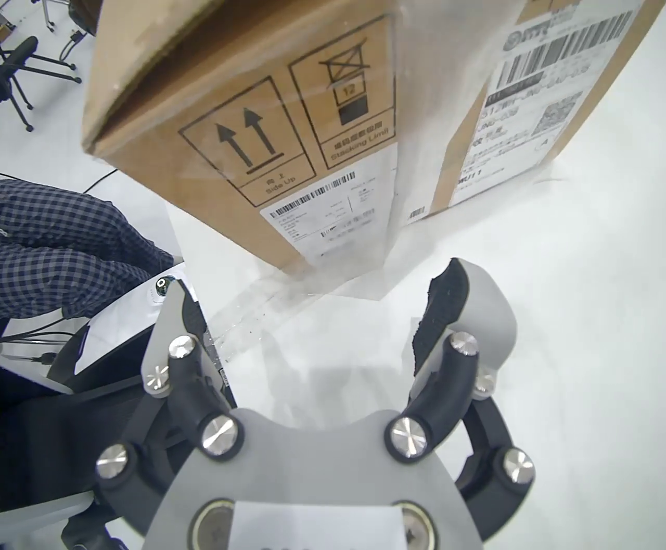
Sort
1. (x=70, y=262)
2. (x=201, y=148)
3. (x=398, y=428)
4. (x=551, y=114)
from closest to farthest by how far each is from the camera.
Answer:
(x=398, y=428)
(x=201, y=148)
(x=551, y=114)
(x=70, y=262)

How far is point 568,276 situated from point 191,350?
22.5cm

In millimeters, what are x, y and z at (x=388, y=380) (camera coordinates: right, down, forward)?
(48, 81, 174)

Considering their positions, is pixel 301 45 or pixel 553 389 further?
pixel 553 389

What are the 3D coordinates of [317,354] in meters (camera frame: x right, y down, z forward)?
(-0.003, 0.069, 0.194)

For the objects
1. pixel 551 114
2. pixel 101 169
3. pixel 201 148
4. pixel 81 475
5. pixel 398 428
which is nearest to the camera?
pixel 398 428

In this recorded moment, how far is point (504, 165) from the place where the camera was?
0.507 ft

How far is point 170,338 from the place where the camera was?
8.7 centimetres

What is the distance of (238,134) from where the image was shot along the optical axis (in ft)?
0.27

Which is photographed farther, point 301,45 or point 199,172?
point 199,172

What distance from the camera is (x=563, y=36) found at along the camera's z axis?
79mm

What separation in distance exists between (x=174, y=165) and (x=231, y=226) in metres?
0.04

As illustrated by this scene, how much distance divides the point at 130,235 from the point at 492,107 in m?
0.90

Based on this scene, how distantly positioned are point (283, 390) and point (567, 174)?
27.8 centimetres

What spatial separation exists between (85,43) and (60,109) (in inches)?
37.99

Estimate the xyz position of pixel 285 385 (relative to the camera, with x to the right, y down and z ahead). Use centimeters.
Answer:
(-2.8, 9.4, 19.5)

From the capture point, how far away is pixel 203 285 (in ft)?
0.81

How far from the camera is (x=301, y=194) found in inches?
4.64

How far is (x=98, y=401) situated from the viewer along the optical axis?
47.4 centimetres

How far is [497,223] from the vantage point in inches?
7.08

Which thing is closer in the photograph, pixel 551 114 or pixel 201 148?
pixel 201 148

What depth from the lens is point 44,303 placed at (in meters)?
0.54

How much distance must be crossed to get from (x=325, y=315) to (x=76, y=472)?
553mm
